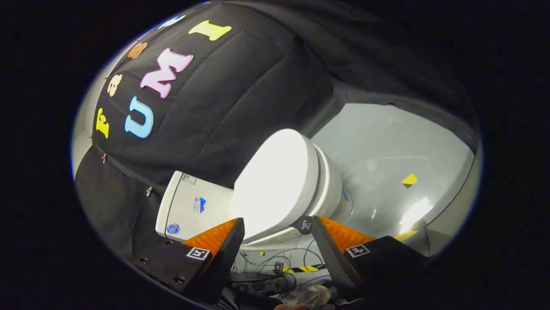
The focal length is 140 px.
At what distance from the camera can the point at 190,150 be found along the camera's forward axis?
840 millimetres

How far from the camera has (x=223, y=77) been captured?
24.21 inches

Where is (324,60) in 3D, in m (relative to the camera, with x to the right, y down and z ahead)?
(0.288, -0.736, 0.638)

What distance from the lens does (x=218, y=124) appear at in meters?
0.793

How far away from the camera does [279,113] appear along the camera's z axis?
0.858 meters

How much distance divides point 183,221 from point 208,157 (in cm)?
63.9

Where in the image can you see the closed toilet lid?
(275,181)

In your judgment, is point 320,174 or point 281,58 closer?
point 320,174

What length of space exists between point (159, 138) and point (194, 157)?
1.088 feet

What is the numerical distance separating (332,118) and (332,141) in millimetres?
229

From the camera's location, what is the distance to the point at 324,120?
0.954 metres

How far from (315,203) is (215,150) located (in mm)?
823

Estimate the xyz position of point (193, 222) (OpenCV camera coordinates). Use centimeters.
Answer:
(-30.4, 25.2, 38.7)

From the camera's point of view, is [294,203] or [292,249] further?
[292,249]

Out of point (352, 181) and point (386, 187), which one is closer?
point (386, 187)

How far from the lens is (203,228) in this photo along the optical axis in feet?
1.279

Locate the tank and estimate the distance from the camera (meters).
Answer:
(189, 206), 0.425 meters

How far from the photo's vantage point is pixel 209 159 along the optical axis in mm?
931

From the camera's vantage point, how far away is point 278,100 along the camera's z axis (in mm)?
800
